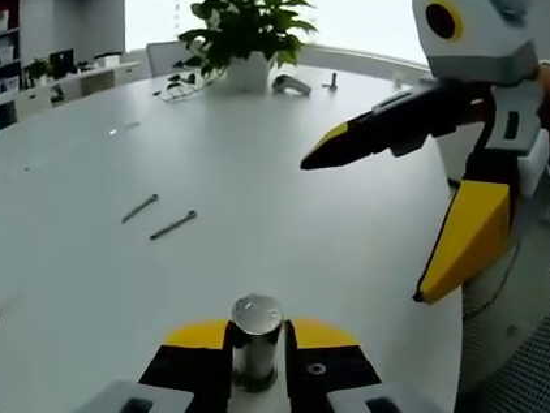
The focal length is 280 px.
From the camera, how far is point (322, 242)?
23.5 cm

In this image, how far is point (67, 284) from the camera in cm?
16.4

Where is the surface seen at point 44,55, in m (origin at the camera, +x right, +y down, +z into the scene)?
(-3.887, -2.601, 2.943)

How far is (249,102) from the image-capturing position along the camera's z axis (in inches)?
26.20

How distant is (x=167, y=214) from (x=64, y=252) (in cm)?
10.8

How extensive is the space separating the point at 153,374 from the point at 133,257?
0.158 meters

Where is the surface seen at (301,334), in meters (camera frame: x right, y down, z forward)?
(0.010, 0.047, 0.094)

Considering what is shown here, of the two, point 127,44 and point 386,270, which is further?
point 127,44

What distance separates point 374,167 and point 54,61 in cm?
369.7

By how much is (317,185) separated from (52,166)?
1.309 feet

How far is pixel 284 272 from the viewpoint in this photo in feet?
0.667

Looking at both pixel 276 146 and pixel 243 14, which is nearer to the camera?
pixel 276 146

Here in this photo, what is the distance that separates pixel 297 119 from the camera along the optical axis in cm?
54.9

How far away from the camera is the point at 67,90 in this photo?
9.955 ft

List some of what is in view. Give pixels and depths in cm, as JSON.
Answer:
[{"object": "cylindrical metal pin", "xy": [257, 335], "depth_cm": 9.4}]

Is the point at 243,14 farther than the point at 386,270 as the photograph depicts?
Yes

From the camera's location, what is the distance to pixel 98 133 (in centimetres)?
44.8

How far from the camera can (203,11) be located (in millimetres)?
670
